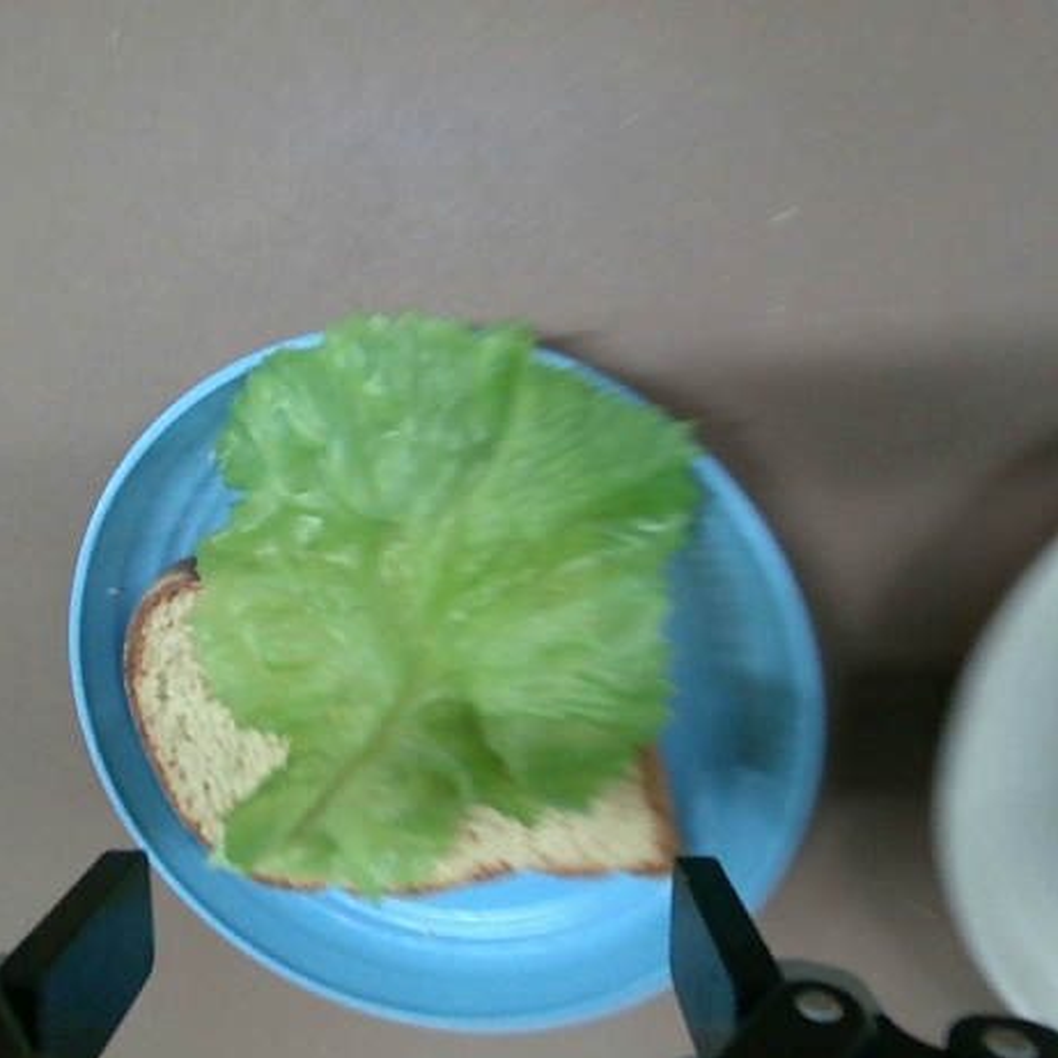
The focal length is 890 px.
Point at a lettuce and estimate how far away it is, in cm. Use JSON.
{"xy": [439, 574], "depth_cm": 19.5}
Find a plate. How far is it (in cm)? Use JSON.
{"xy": [747, 758], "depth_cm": 21.4}
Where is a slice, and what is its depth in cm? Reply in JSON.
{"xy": [203, 737], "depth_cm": 22.8}
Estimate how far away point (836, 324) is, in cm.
19.8
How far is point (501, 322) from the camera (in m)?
0.214
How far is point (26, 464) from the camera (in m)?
0.253
